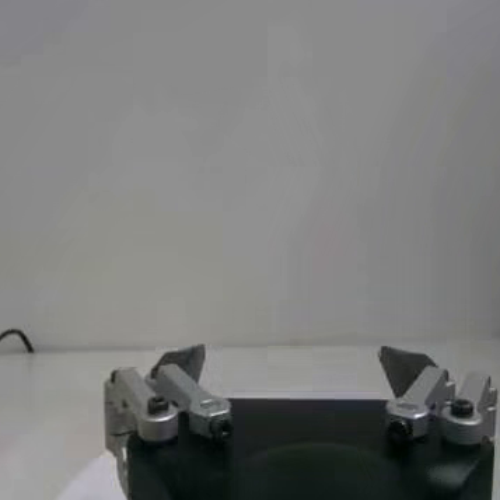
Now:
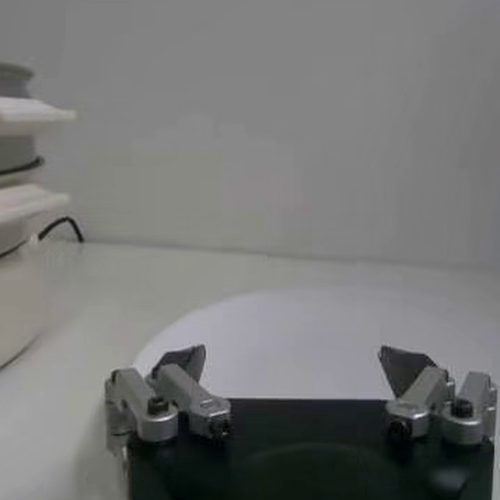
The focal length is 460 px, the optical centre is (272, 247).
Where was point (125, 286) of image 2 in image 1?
[69, 402]
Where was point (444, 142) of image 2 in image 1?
[388, 216]
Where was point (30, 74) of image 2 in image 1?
out of view
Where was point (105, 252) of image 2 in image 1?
[54, 362]
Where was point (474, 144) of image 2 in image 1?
[417, 216]
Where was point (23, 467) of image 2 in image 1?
out of view
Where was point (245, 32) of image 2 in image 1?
[180, 131]
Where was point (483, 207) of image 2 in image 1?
[437, 276]
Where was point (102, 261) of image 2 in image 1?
[50, 373]
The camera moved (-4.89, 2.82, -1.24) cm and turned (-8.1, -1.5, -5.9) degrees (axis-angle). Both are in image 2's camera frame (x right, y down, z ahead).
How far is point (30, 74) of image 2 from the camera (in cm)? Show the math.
Match in image 1: out of view, so can't triangulate
Estimated depth ≈ 35.0 cm
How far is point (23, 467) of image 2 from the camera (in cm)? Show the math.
Match in image 1: out of view, so can't triangulate
Estimated depth ≈ 26.4 cm
